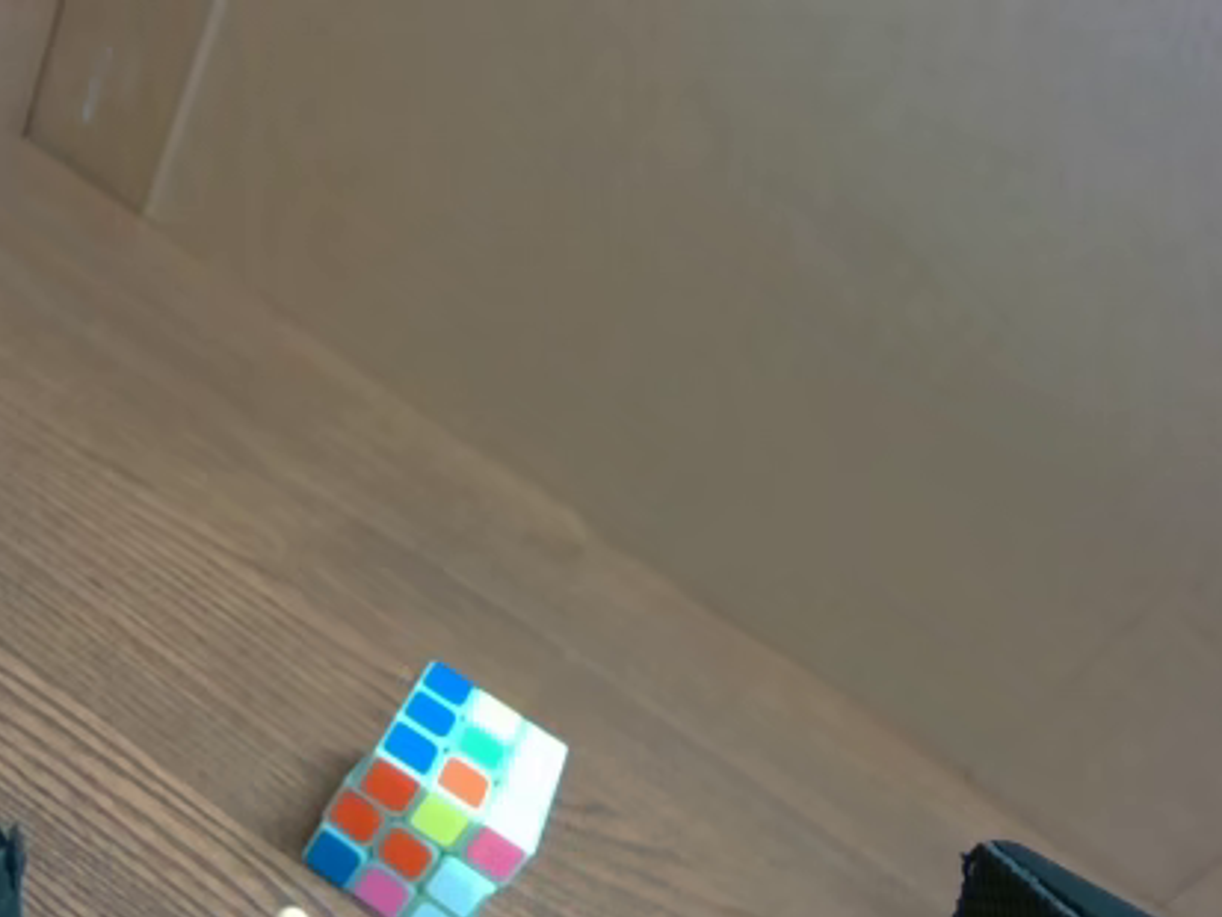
Is the coloured puzzle cube's width bigger than 13 cm? True or false?
Answer: false
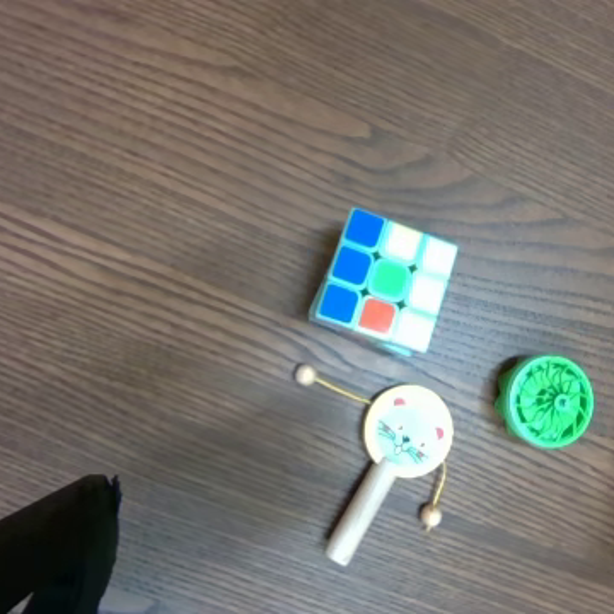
Is the green round disc's width bigger than 10 cm? True or false?
Answer: false
